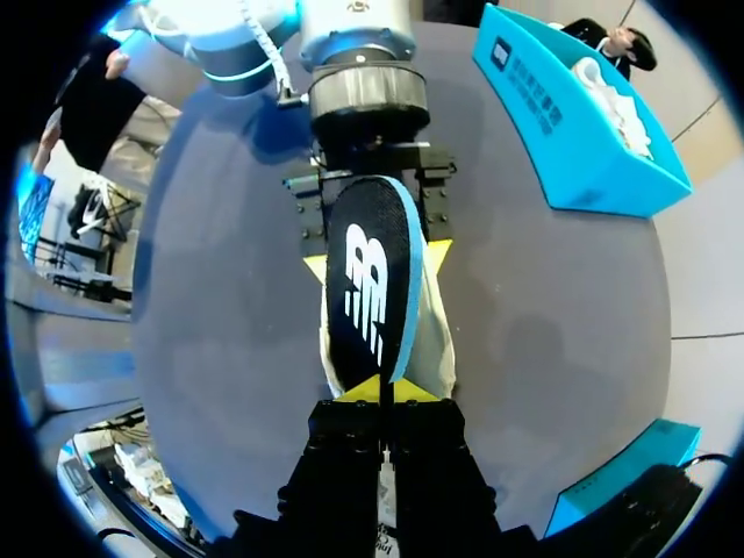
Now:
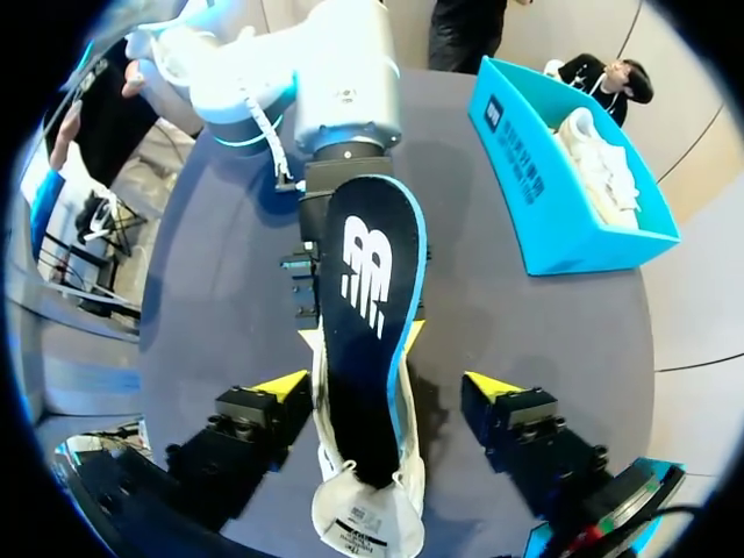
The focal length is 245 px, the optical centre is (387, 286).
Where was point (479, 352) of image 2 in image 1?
[505, 286]
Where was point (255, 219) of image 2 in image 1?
[251, 160]
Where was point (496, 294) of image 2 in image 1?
[519, 224]
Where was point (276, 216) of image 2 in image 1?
[274, 155]
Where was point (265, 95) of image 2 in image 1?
[267, 18]
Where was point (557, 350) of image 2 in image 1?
[583, 288]
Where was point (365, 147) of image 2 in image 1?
[379, 53]
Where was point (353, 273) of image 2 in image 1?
moved
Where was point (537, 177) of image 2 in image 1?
[553, 107]
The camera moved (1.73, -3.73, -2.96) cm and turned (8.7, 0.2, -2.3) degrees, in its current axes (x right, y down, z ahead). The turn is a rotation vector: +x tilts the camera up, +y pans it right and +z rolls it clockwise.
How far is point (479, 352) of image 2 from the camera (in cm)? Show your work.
Same point in image 1: (505, 286)
Lens distortion: too large to triangulate
Depth by eye ~ 26.5 cm
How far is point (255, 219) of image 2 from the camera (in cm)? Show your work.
Same point in image 1: (251, 160)
Lens distortion: too large to triangulate
Depth by eye ~ 31.8 cm
